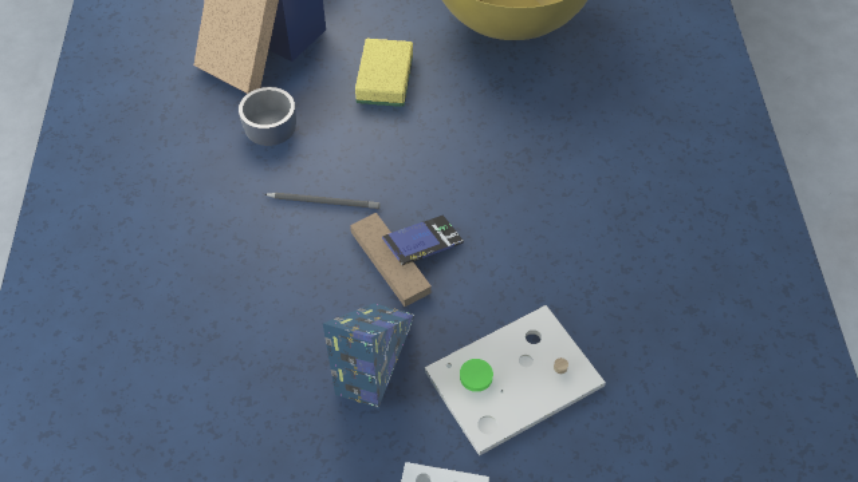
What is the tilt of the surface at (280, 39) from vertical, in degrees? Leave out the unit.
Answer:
0
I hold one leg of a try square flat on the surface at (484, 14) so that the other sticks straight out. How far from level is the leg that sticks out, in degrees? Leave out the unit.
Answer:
7
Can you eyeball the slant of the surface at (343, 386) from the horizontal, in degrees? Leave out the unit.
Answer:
90
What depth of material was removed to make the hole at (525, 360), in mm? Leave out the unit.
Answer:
4
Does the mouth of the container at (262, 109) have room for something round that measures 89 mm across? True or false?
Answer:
false
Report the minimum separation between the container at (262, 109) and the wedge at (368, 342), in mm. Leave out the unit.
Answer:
276
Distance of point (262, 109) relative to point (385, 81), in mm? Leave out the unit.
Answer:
168
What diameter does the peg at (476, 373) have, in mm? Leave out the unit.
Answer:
36
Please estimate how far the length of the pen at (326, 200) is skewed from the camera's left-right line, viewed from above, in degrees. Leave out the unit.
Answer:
7
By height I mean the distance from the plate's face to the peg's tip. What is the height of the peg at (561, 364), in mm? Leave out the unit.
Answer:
8
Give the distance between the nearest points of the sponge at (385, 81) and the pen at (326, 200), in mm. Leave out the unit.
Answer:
167
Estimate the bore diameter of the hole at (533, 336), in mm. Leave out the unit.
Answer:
19
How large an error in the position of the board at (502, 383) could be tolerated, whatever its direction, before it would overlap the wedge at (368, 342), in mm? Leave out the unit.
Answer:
33
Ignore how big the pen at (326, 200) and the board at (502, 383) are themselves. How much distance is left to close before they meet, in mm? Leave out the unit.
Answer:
223
